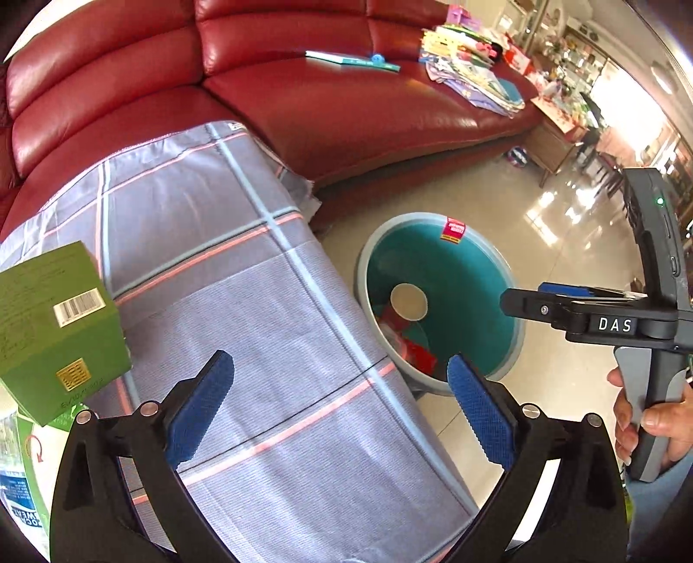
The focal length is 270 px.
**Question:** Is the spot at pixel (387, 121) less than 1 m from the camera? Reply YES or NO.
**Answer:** YES

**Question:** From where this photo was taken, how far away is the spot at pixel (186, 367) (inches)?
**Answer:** about 6.2 in

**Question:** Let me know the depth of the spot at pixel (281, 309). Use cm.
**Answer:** about 18.9 cm

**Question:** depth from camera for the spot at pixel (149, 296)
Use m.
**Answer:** about 0.175 m

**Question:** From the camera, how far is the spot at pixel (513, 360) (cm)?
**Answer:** about 25.7 cm

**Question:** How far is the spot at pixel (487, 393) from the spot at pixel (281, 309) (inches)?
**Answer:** about 5.8 in

